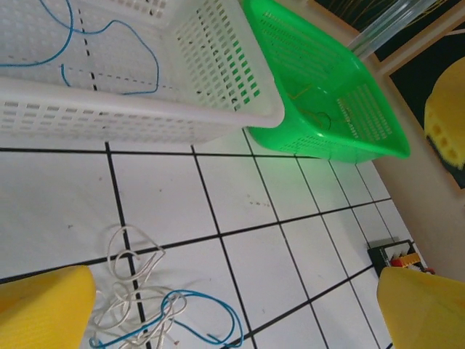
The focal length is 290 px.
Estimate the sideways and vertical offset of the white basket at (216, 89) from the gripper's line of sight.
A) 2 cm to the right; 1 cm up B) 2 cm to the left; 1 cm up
B) 2 cm to the left; 1 cm up
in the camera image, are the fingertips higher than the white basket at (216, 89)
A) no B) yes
A) no
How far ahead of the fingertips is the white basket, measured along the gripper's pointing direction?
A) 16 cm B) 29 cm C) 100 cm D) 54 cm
B) 29 cm
